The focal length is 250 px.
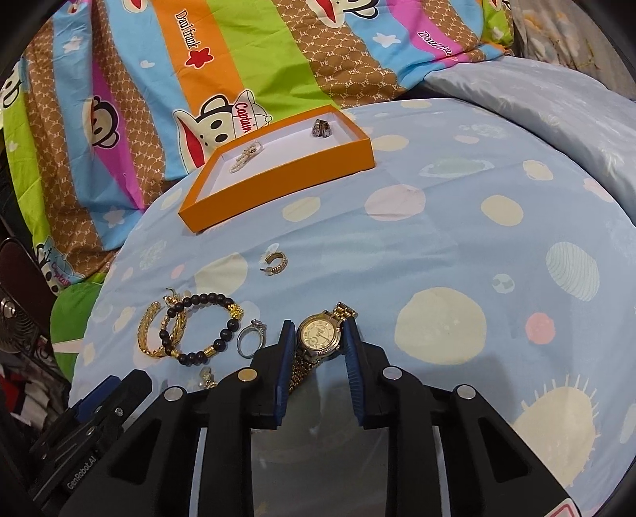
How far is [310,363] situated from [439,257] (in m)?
0.10

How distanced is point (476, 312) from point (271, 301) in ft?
0.41

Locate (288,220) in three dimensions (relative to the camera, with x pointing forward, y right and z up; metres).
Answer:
(0.205, -0.026, 0.040)

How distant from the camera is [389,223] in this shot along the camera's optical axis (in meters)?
0.17

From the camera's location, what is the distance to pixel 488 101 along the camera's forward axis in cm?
23.7

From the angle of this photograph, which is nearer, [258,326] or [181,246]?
[258,326]

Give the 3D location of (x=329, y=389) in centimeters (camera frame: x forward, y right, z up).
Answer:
(11.1, 0.5, -6.0)

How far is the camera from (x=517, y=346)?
88 millimetres

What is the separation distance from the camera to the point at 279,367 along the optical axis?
0.279 ft

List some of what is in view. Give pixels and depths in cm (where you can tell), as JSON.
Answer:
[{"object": "dark ring", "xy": [322, 128]}, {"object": "gold watch", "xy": [320, 334], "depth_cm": 12.0}, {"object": "black bead bracelet", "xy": [202, 330]}, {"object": "gold bangle", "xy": [148, 332]}, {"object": "pale blue quilt", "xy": [536, 99]}, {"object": "gold hoop earring", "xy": [274, 263]}]

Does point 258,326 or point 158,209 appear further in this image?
point 158,209

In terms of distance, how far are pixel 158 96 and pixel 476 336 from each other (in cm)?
66.5

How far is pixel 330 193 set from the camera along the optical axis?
0.693 feet

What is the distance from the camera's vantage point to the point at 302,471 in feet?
0.28

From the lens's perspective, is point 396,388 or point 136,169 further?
point 136,169

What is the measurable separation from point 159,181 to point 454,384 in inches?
24.62

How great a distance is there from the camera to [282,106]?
44.0 cm

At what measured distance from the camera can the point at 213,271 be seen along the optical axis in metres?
0.20
